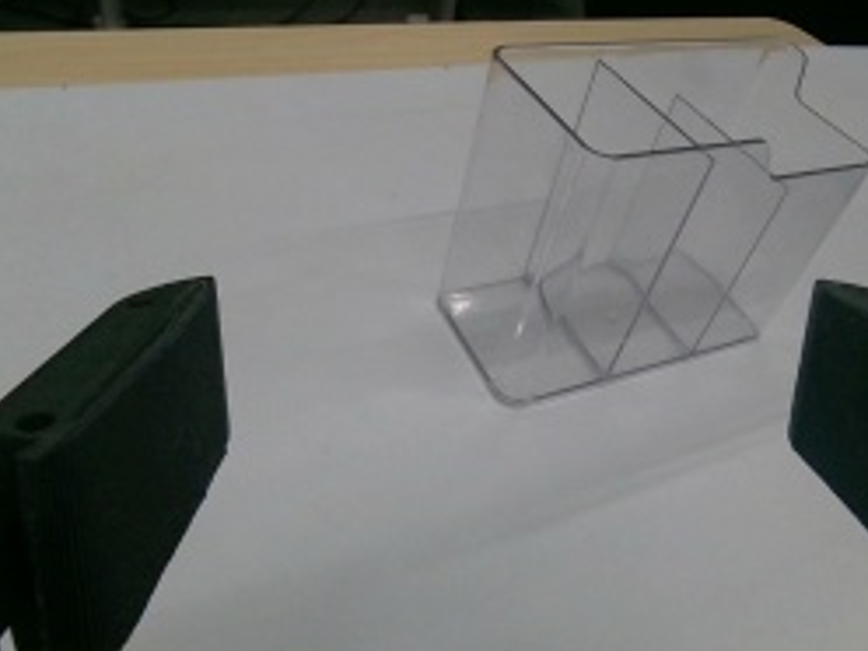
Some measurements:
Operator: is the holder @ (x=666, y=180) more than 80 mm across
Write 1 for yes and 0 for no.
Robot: 1
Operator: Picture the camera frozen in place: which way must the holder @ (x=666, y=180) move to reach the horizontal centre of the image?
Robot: Left
